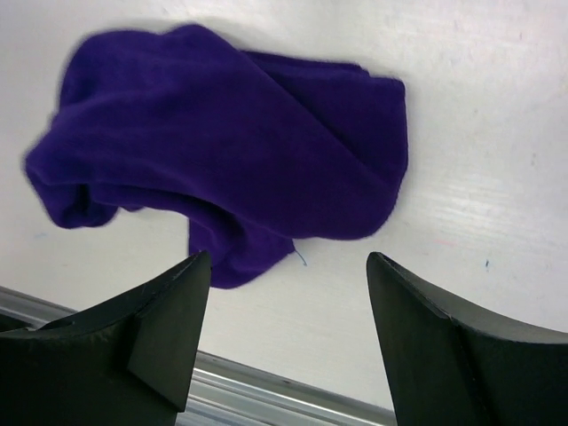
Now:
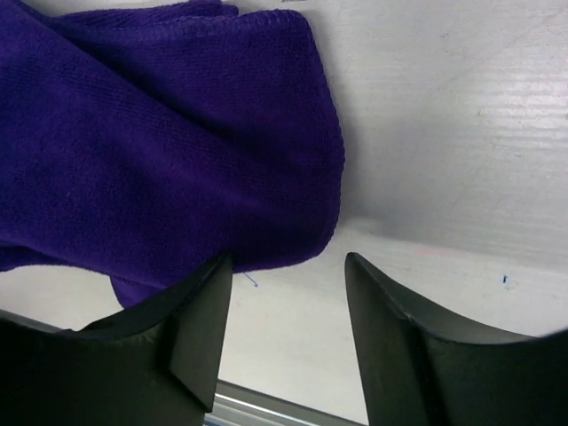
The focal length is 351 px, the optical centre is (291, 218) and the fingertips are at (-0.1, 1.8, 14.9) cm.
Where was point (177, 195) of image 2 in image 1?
[305, 172]
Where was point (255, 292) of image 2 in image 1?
[302, 271]
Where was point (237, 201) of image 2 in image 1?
[343, 184]
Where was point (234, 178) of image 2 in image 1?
[346, 168]
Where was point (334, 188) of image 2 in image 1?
[397, 187]
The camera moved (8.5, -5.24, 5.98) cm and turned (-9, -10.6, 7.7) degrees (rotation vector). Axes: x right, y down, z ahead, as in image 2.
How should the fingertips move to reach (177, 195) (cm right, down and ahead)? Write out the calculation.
In image 1: (305, 172)
Lens distortion: small
Corrected for the turn = (305, 172) rotated by (9, 10.6, -7.7) degrees = (362, 106)
Shift in x = 362 - 177 = 185 px
Pixels from centre = 362 - 291 = 71 px
Depth = (focal length * move right - pixels from centre * move ahead) / shift = (351 * 8.5 - 71 * 5.98) / 185 = (2983.5 - 424.58) / 185 = 2558.92 / 185 = 13.8 cm
Right of the camera = (x - centre x) * depth / focal length = (177 - 291) * 13.8 / 351 = -4.5 cm
Down from the camera = (y - centre y) * depth / focal length = (195 - 218) * 13.8 / 351 = -0.9 cm
Offset = (right, down, depth) - fingertips = (-4.5, -0.9, 13.8) - (-0.1, 1.8, 14.9) = (-4.4, -2.7, -1.1) cm
Between the fingers? no
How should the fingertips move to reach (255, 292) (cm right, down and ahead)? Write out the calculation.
In image 1: (302, 271)
Lens distortion: small
Corrected for the turn = (302, 271) rotated by (9, 10.6, -7.7) degrees = (371, 210)
Shift in x = 371 - 255 = 116 px
Pixels from centre = 371 - 291 = 80 px
Depth = (focal length * move right - pixels from centre * move ahead) / shift = (351 * 8.5 - 80 * 5.98) / 116 = (2983.5 - 478.4) / 116 = 2505.1 / 116 = 21.6 cm
Right of the camera = (x - centre x) * depth / focal length = (255 - 291) * 21.6 / 351 = -2.2 cm
Down from the camera = (y - centre y) * depth / focal length = (292 - 218) * 21.6 / 351 = 4.6 cm
Offset = (right, down, depth) - fingertips = (-2.2, 4.6, 21.6) - (-0.1, 1.8, 14.9) = (-2.1, 2.8, 6.7) cm
Between the fingers? no
